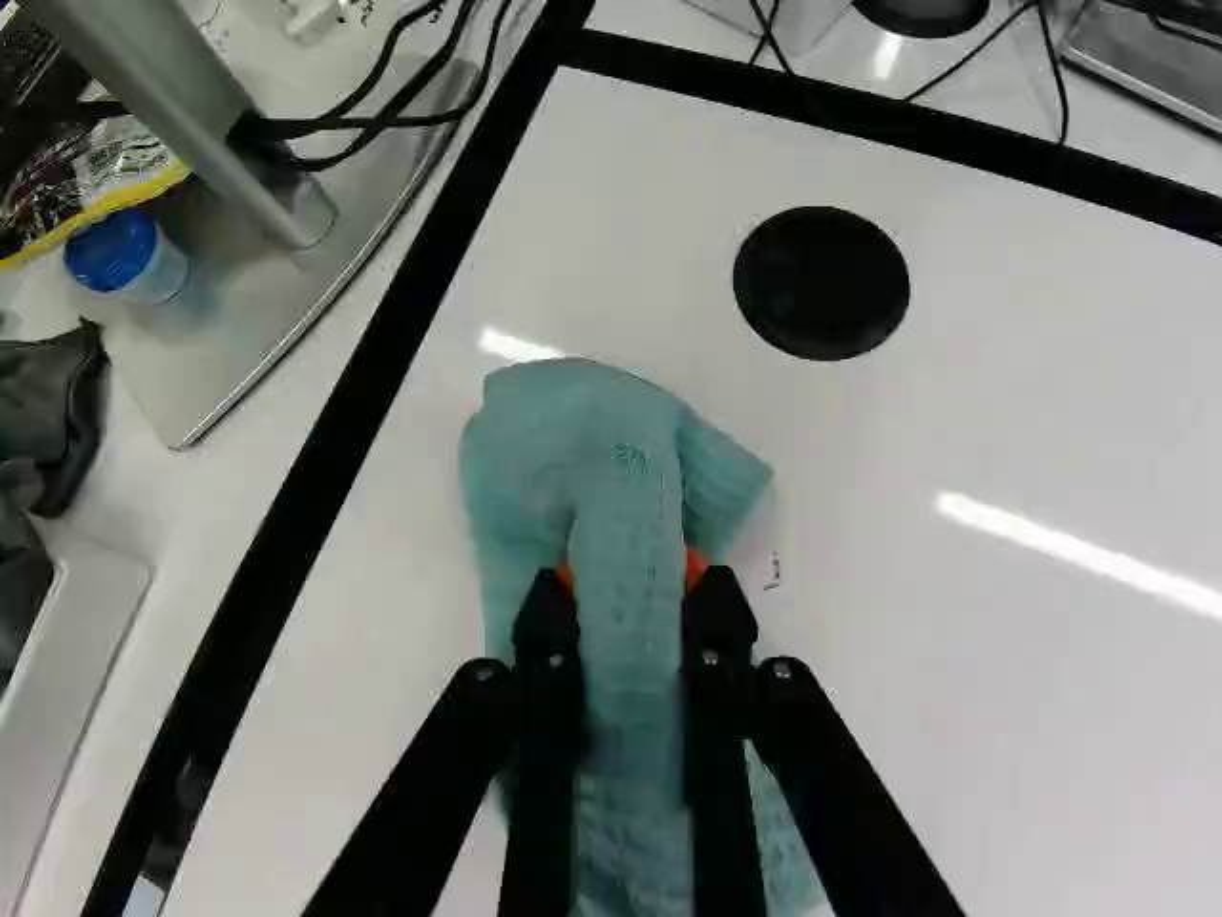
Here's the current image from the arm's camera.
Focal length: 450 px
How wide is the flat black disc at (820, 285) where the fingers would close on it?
~9.0 centimeters
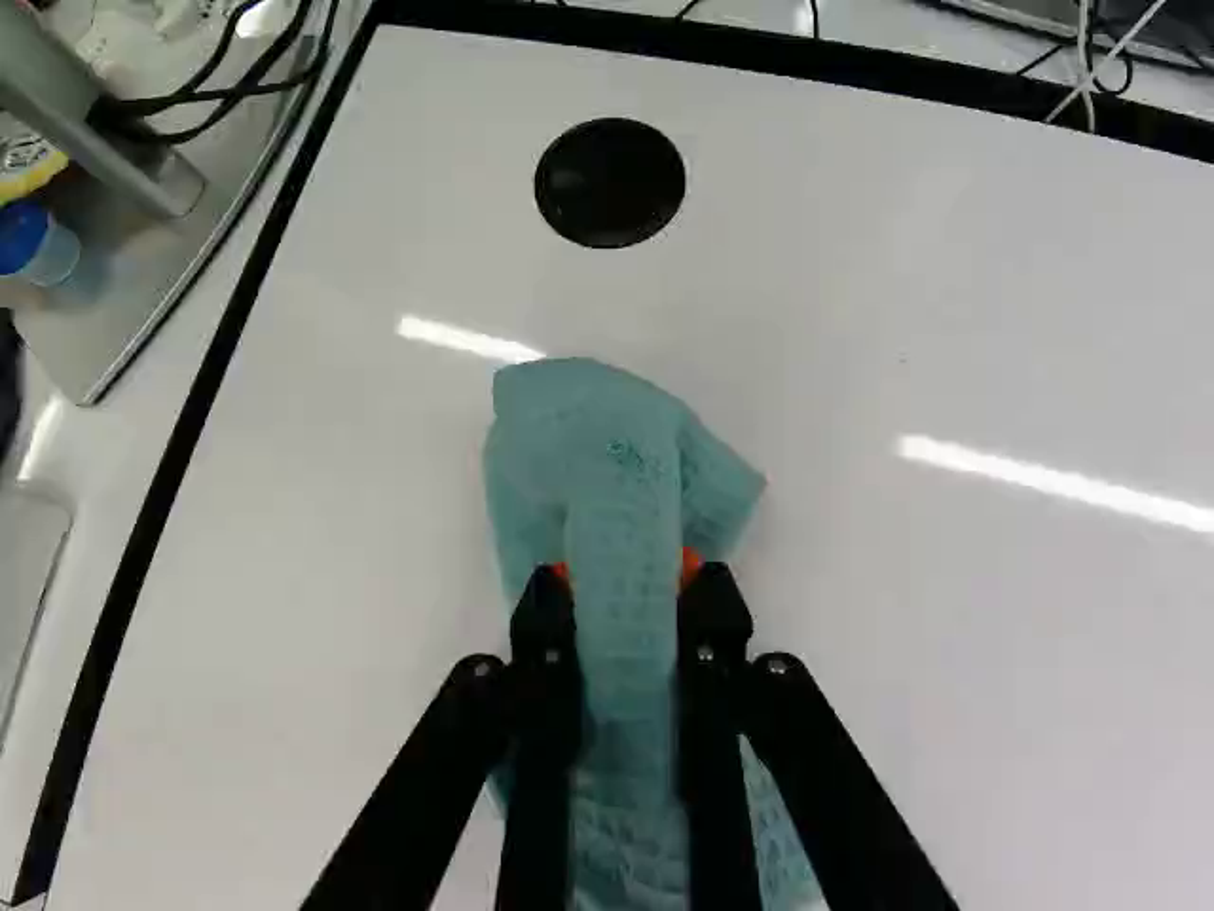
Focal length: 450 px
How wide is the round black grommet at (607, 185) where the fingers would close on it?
~9.0 centimeters
